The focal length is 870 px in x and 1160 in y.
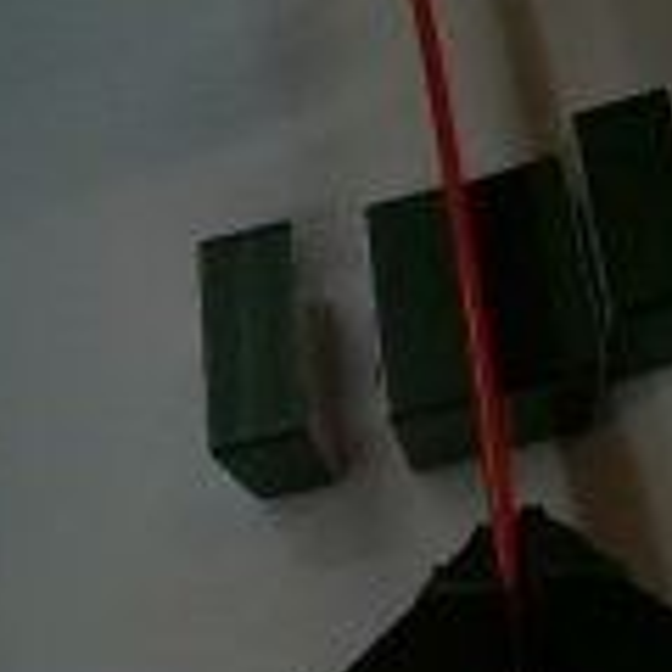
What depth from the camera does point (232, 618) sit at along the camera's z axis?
19.6 centimetres

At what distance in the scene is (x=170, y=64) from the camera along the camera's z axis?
9.31 inches

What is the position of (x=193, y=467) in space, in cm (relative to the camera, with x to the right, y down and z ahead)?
(-3.3, 2.3, 20.7)

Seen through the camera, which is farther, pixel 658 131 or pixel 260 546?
pixel 260 546

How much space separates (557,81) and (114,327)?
0.386ft

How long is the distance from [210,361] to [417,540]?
5.4 cm

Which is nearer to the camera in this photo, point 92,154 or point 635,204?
point 635,204

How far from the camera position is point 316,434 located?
179mm

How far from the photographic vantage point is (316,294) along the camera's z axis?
0.201 metres

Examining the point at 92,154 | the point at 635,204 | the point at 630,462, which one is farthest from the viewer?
the point at 92,154

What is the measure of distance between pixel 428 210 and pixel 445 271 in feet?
0.034

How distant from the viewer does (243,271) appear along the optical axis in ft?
0.602

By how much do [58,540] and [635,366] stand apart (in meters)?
0.136

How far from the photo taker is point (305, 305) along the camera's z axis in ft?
0.607

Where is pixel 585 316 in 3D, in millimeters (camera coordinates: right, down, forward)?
(47, -3, 160)

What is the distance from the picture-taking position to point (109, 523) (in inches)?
8.21

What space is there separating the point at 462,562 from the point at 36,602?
13.1cm

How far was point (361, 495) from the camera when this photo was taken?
0.646 feet

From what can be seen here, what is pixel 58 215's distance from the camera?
0.762ft

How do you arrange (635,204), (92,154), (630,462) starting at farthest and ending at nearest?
1. (92,154)
2. (630,462)
3. (635,204)

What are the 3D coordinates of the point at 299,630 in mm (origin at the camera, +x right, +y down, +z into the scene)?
(-8, 49, 192)

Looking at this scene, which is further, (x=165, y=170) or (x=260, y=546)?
(x=165, y=170)
